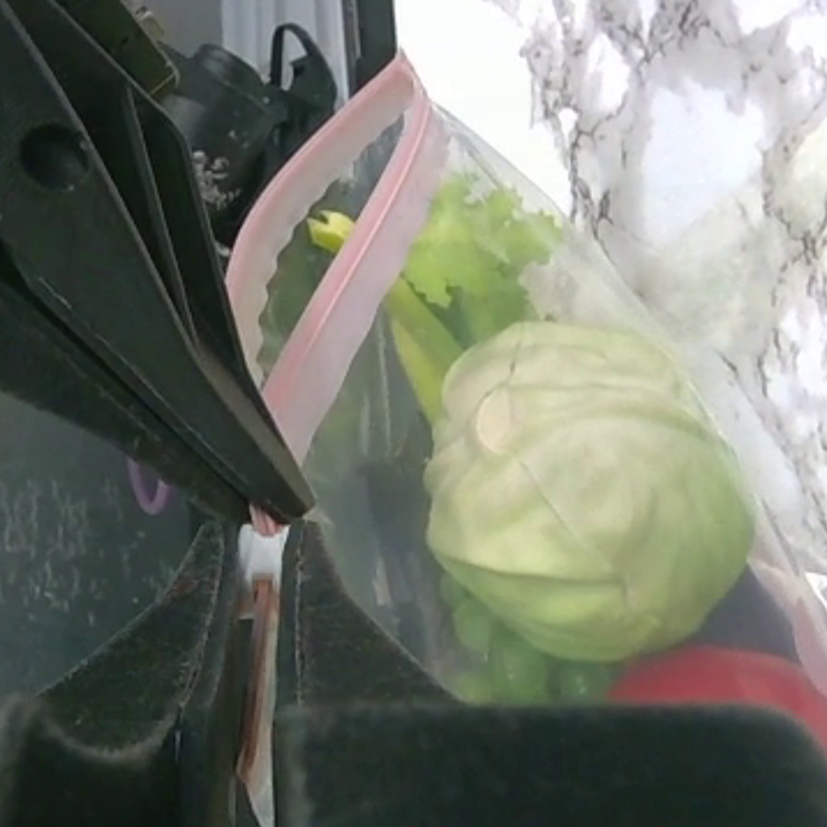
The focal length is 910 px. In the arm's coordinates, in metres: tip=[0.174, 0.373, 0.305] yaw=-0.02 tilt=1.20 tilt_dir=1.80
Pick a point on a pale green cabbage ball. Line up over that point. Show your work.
Pale green cabbage ball: at (592, 516)
Going straight down, the gripper lands at: (500, 580)
Gap right in the picture ≈ 0.025 m
Gap up in the picture ≈ 0.014 m
Picture right, in the arm's axes = (cos(yaw), sin(yaw)) = (cos(-0.02), sin(-0.02)) = (1.000, -0.020)
Picture up, in the arm's axes = (-sin(yaw), cos(yaw)) = (0.020, 1.000)
Move = gap right * picture right + gap up * picture up = 0.025 * (1.000, -0.020) + 0.014 * (0.020, 1.000) = (0.025, 0.013) m
New position = tip + move = (0.174, 0.373) + (0.025, 0.013) = (0.199, 0.386) m
Length of the move = sqrt(0.025^2 + 0.013^2) = 0.028 m
Lined up before moving (within 0.02 m)? 0.028 >= 0.02, so no
